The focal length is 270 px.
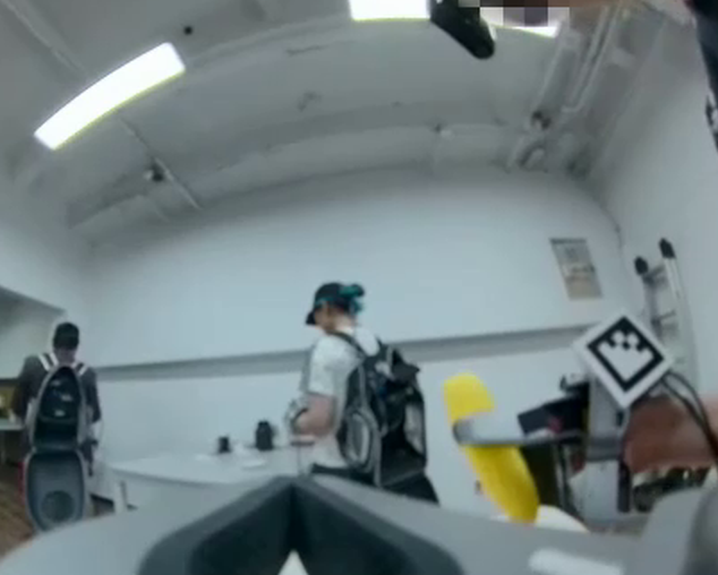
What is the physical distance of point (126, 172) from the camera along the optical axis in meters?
1.970

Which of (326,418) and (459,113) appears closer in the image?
(326,418)

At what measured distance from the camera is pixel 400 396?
34.13 inches

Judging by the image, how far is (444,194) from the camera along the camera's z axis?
7.886ft

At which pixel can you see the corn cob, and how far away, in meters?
[491, 455], 0.199 meters

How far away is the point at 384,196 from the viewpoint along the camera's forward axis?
7.853 ft

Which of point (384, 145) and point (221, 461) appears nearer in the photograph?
point (221, 461)

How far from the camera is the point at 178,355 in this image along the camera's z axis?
188.0 cm

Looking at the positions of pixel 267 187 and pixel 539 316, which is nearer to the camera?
pixel 539 316

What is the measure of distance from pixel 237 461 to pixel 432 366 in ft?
4.748

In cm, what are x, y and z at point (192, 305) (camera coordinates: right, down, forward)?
(-142.4, 11.2, 204.5)

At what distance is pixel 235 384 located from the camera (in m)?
1.865

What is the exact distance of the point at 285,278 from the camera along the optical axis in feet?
6.959

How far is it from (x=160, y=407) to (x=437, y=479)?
7.684ft

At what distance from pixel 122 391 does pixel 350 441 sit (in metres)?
2.458

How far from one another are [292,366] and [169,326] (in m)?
1.200

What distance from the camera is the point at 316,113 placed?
211.3cm

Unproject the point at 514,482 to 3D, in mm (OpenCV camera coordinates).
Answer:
(139, 151, 182)
